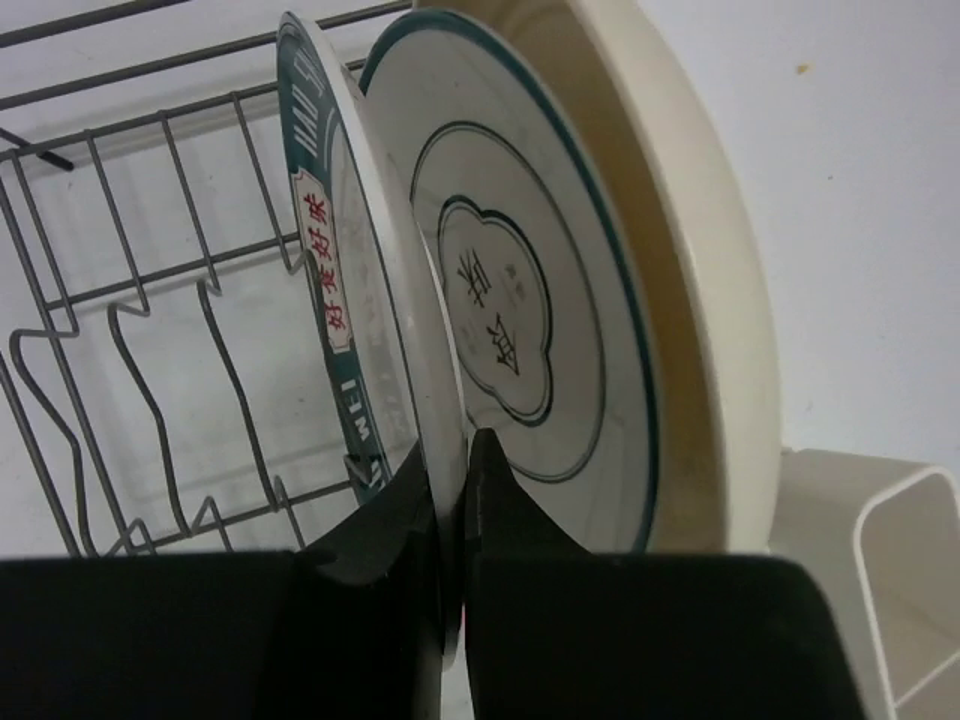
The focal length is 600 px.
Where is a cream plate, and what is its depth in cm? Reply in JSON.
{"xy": [507, 198], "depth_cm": 13.9}
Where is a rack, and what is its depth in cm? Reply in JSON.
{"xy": [135, 539], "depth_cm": 27.8}
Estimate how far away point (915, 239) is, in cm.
30.0
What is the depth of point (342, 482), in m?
0.281
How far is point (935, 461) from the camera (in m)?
0.315
